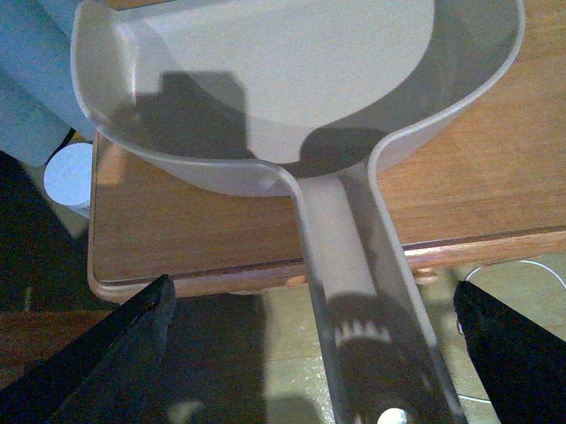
alignment offset from the gripper axis to the dustpan at pixel <266, 71>: 18 mm to the left, 38 mm up
